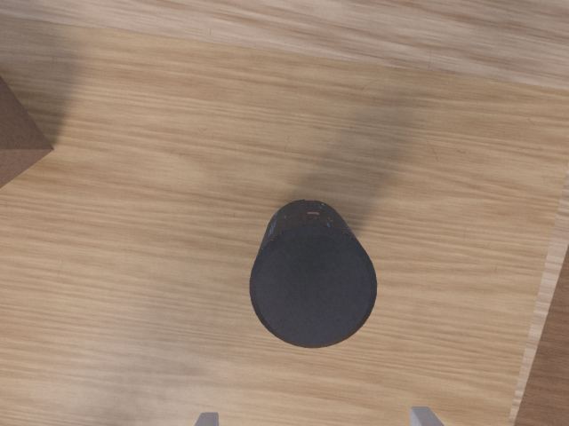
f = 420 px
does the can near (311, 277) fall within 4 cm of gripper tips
No
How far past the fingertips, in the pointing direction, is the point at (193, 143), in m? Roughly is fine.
0.19 m in the pointing direction.
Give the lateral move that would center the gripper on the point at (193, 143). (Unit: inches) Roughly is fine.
3 in to the left, approximately.
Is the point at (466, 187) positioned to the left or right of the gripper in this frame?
Right for the point at (466, 187).
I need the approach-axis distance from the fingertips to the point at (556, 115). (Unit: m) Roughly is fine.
0.18 m in the pointing direction.
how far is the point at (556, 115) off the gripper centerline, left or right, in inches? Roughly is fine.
It comes to 8 in to the right.
